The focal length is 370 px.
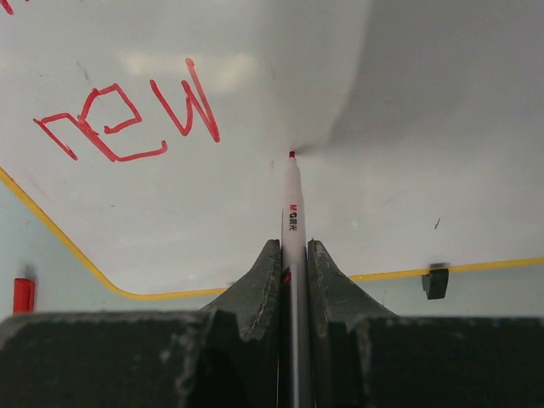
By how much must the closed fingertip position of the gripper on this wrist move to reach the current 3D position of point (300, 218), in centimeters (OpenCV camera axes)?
(0.2, -1.2, 0.3)

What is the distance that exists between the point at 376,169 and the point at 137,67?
128mm

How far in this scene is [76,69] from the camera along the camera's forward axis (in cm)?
16.6

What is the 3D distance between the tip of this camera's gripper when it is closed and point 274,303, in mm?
65

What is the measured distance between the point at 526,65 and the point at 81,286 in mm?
359

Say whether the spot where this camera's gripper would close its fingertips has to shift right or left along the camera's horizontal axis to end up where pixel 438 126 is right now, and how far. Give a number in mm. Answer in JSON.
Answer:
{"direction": "right", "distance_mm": 72}

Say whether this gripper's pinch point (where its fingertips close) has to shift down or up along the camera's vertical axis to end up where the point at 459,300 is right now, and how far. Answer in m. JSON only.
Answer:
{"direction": "down", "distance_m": 0.059}

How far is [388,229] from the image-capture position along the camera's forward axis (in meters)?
0.231

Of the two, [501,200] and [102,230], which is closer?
[501,200]

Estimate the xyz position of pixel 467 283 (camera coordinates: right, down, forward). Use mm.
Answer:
(154, 63, 277)

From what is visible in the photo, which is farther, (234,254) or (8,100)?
(234,254)

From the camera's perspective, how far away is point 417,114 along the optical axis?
0.171 m

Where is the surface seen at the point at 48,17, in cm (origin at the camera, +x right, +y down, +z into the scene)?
(-8.9, -7.4, 15.1)

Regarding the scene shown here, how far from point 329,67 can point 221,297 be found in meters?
0.114

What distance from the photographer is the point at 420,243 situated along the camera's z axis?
238mm

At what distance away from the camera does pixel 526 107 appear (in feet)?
0.541

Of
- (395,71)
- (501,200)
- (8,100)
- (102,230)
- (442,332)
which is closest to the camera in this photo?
(442,332)

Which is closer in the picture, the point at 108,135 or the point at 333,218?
the point at 108,135

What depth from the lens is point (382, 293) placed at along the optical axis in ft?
0.946

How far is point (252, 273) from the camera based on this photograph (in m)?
0.104

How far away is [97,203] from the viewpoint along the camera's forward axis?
227 millimetres

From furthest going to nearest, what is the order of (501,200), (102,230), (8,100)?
(102,230) > (501,200) > (8,100)

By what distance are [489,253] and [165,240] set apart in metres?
0.221

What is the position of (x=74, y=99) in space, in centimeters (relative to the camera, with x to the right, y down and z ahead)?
(-9.2, -4.9, 17.7)

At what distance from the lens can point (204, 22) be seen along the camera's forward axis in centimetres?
14.9

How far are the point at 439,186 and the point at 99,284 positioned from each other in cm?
28.9

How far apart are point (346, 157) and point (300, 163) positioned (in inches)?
0.97
